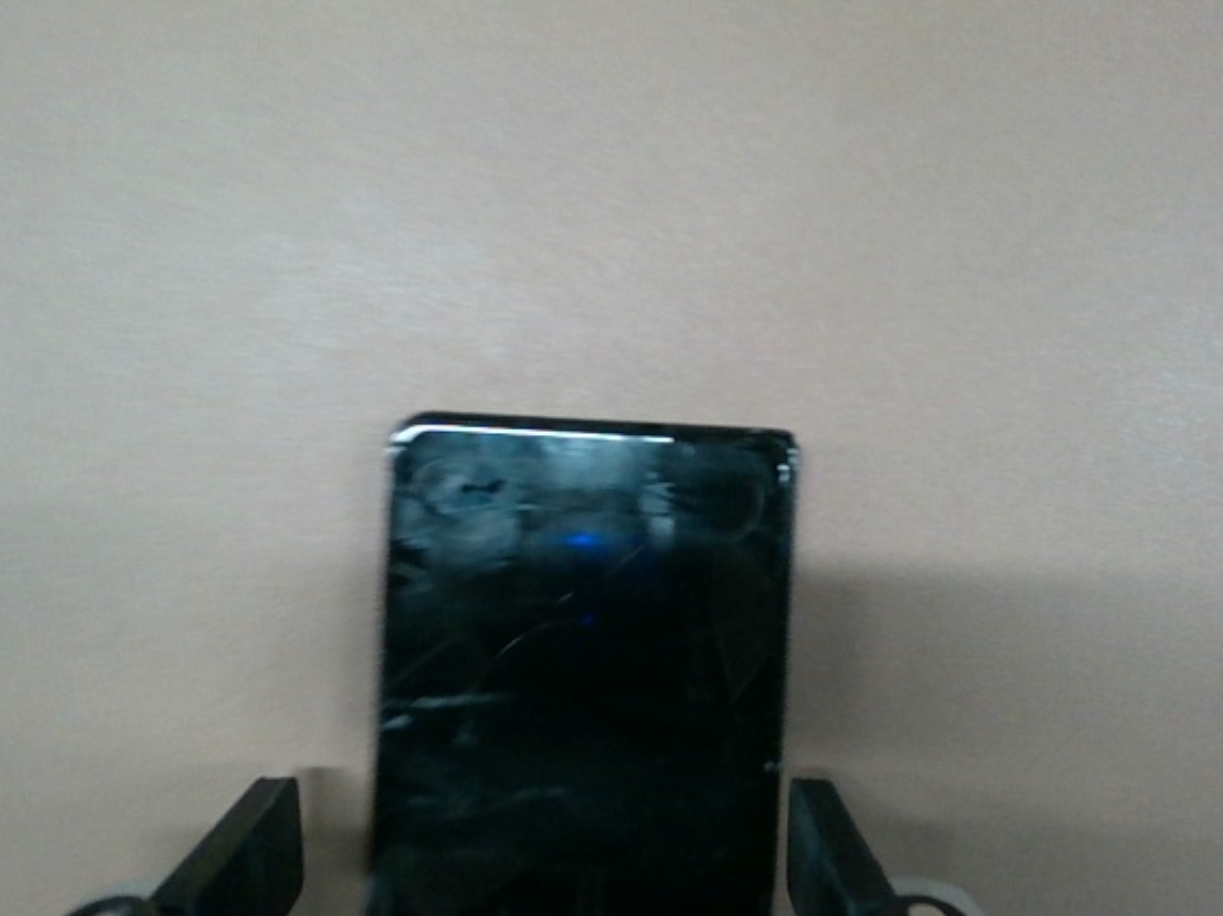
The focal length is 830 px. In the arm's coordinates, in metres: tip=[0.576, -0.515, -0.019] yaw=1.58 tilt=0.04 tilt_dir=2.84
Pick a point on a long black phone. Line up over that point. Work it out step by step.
Long black phone: at (585, 669)
Going straight down, the gripper lands at: (545, 798)
Gap right in the image: about 0.008 m
Gap up in the image: about 0.032 m
Image right, in the arm's axes = (cos(yaw), sin(yaw)) = (cos(1.58), sin(1.58)) = (-0.009, 1.000)
Image up, in the arm's axes = (-sin(yaw), cos(yaw)) = (-1.000, -0.009)
Move = gap right * image right + gap up * image up = 0.008 * (-0.009, 1.000) + 0.032 * (-1.000, -0.009) = (-0.032, 0.008) m
Target = tip + move = (0.576, -0.515) + (-0.032, 0.008) = (0.544, -0.507) m
Length of the move = sqrt((-0.032)^2 + 0.008^2) = 0.033 m
Already lined up (within 0.02 m)? 0.033 >= 0.02, so no
